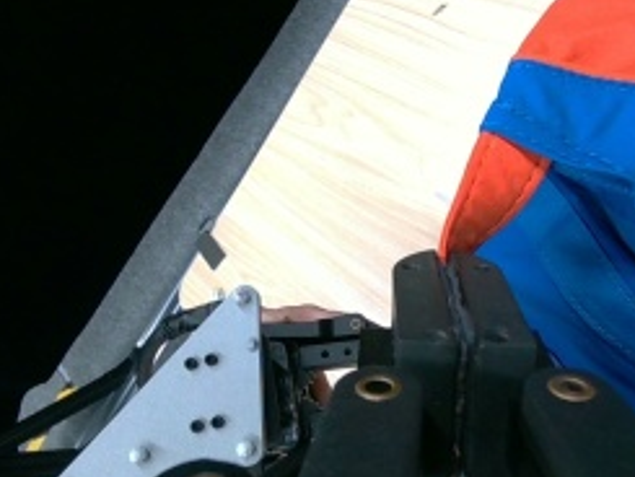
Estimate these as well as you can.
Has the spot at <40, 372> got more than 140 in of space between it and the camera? no
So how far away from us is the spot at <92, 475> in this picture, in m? about 0.185 m
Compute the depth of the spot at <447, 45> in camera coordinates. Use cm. about 49.2 cm
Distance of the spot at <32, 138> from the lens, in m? about 1.156 m
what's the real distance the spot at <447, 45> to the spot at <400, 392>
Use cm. about 47.5 cm
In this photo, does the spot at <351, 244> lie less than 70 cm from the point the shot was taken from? yes
